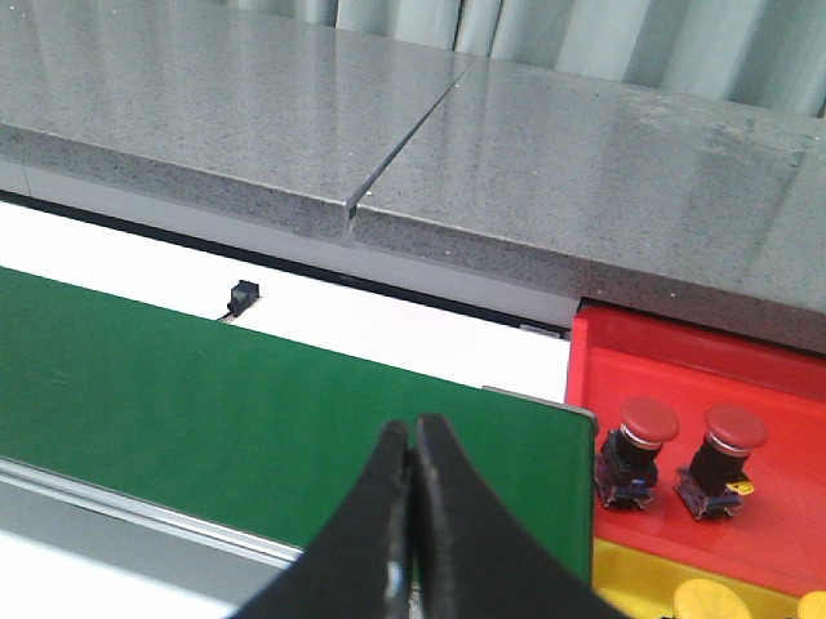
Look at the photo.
Which side of centre, left or right, is the only one the part of the red tray at [626, 355] is present in? Answer: right
Is the red button at [649, 419]'s pixel x-coordinate less than half the image width? Answer: no
If you guide a person facing the camera toward the red tray at [626, 355] by clock directions, with 12 straight ahead, is it closer to 3 o'clock or 9 o'clock? Answer: 9 o'clock
If the camera rolled a half turn around its lens axis, which side of the image would the round yellow cap at [701, 599] be on, right or left? Answer: left
Rotate this image 180 degrees: would the red button at [649, 419] then appear lower than the round yellow cap at [701, 599]? Answer: yes
When adding a border on one side to centre the round yellow cap at [701, 599], which side is left without a border, left or right? Answer: left
